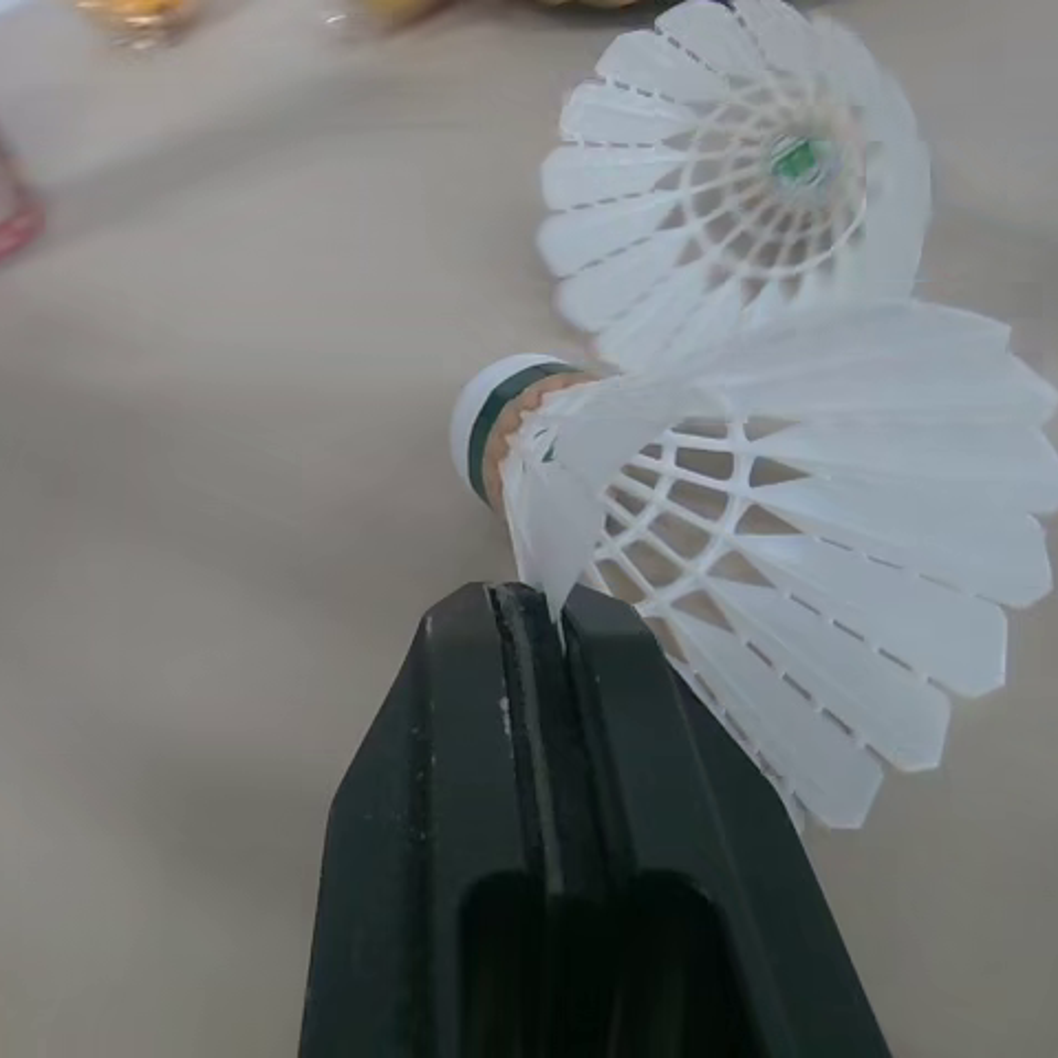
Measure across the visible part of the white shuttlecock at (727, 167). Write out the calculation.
Actual span ~ 7.1 cm
Edge pixels: (552, 216), (913, 117)
Span in the image = sqrt((913 - 552)**2 + (216 - 117)**2) = 374 px
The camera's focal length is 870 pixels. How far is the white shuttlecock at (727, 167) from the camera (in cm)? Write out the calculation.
Depth = focal length * actual span / span in the image = 870 * 7.1 / 374 = 16.5 cm
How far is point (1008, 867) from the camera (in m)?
0.094
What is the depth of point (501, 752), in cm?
6.5
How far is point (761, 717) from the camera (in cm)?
10.7
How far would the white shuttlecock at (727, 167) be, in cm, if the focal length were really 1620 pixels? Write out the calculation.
Depth = focal length * actual span / span in the image = 1620 * 7.1 / 374 = 30.8 cm
